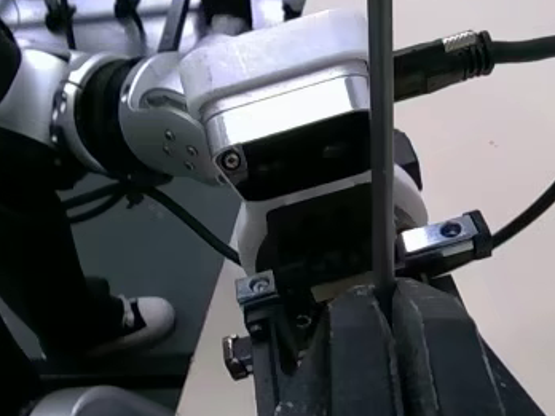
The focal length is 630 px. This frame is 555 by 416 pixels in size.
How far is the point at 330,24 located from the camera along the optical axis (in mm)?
161

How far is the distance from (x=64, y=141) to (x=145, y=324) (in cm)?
87.8

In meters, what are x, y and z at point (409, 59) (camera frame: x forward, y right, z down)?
(0.139, 0.029, -0.033)

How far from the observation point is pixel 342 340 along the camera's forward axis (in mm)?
74

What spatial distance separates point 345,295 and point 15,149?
29.3 cm

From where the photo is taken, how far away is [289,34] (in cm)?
16.2

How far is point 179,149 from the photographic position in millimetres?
286

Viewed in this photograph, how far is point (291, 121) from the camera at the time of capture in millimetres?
151

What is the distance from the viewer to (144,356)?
3.699ft

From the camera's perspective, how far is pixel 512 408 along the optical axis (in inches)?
2.50

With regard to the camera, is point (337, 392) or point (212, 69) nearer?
point (337, 392)

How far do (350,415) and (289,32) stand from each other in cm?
11.9

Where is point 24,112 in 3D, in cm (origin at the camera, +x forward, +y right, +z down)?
(32.9, -12.8, -4.8)

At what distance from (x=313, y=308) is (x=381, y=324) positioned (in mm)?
92

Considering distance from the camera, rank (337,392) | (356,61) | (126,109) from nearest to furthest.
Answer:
(337,392), (356,61), (126,109)

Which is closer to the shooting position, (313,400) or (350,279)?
(313,400)

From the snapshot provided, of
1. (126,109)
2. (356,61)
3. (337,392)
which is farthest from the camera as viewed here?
(126,109)

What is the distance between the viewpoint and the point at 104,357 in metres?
1.118

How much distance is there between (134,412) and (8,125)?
0.817 feet

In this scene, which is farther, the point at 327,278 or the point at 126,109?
the point at 126,109

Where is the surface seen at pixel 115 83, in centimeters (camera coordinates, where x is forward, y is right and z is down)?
(30.6, -7.6, -5.8)

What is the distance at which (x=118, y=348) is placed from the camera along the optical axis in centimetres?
112.5
